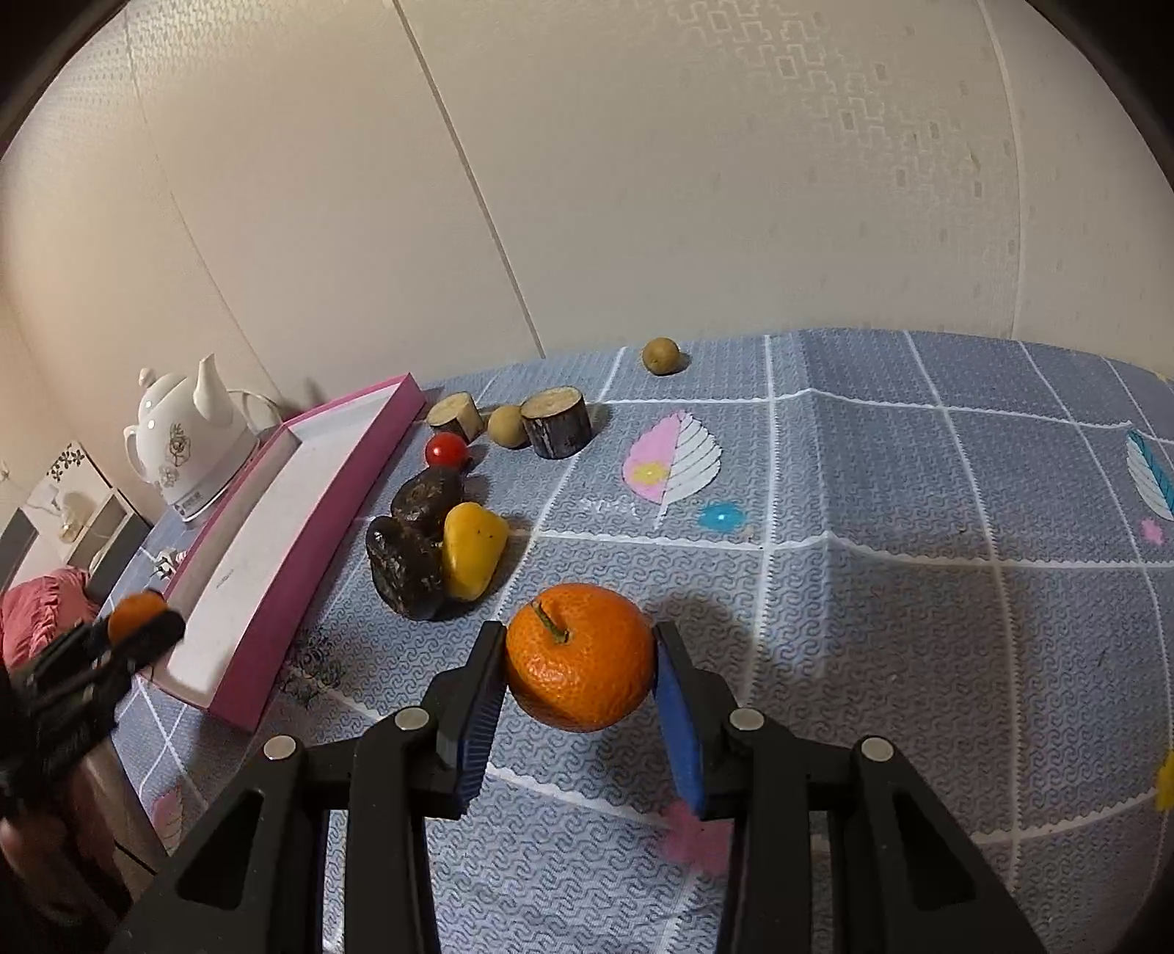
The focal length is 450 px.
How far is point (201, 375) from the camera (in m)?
0.350
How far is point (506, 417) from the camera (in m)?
0.259
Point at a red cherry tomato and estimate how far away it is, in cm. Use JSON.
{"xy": [446, 448], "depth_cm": 26.0}
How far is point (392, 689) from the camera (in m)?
0.173
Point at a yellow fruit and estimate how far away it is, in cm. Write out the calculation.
Location: (475, 531)
Endpoints: (449, 595), (485, 508)
Span in pixels = sqrt((485 - 449)^2 + (595 - 508)^2) = 94 px
Actual span: about 4.1 cm
Distance = focal length * actual span / span in pixels = 450 * 4.1 / 94 = 19.6 cm
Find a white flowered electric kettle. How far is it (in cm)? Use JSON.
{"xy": [213, 442], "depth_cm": 38.3}
